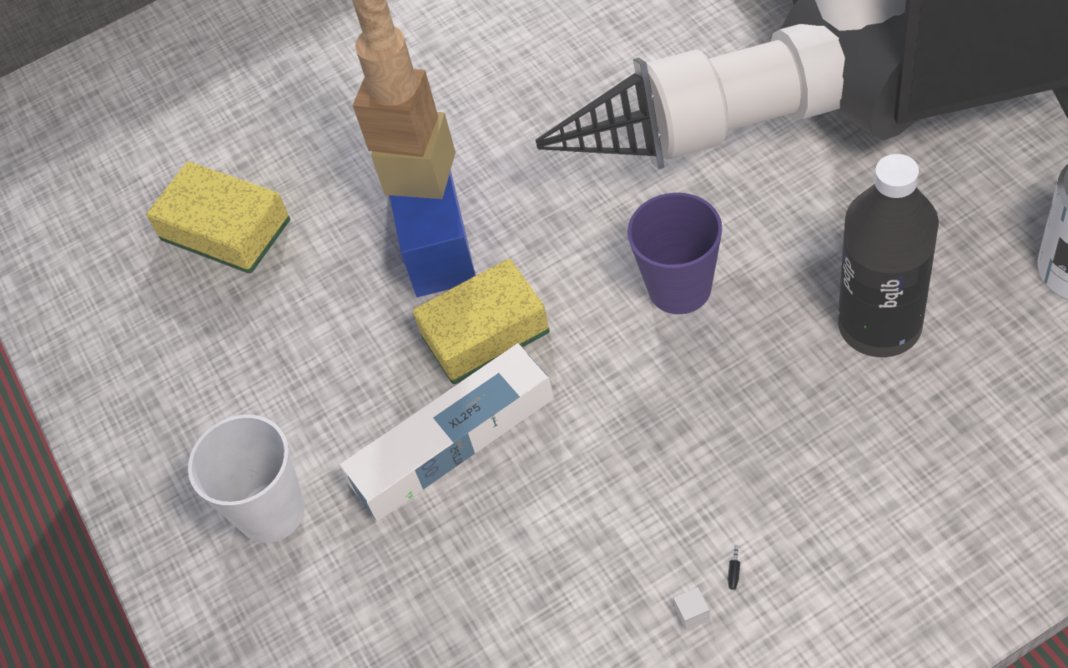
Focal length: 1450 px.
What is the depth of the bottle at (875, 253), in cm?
107.9
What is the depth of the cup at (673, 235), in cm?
121.7
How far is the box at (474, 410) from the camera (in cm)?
116.4
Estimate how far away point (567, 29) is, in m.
1.440
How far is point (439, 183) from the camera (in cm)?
124.0
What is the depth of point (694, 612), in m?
1.065
